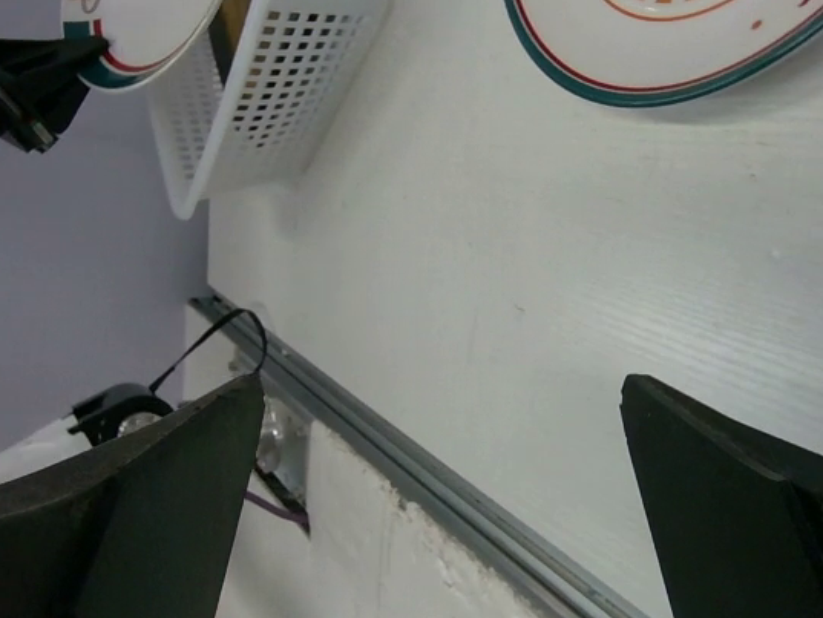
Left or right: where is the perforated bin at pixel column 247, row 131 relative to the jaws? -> left
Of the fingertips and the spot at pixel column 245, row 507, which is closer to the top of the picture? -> the fingertips
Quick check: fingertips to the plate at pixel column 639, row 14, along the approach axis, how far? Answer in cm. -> 18.0
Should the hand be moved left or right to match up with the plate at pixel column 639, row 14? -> right
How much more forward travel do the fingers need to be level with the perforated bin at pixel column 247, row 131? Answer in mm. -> 289
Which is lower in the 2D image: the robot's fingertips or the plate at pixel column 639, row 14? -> the robot's fingertips
